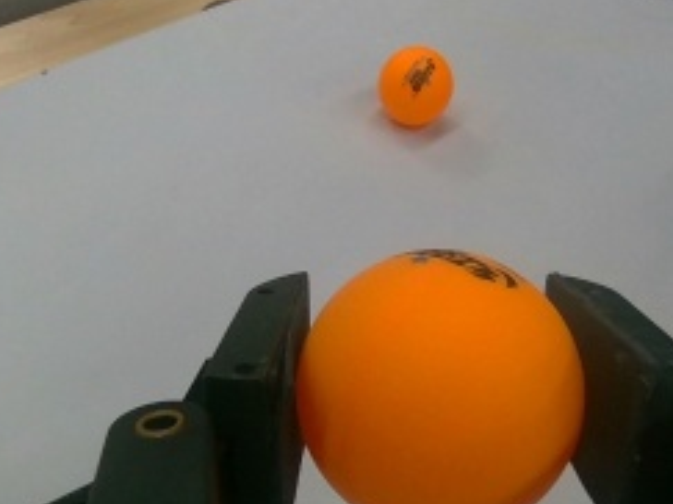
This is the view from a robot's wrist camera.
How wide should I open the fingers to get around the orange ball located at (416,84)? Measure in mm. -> 39 millimetres or so.
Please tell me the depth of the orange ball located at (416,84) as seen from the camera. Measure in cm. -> It's roughly 30.5 centimetres from the lens.
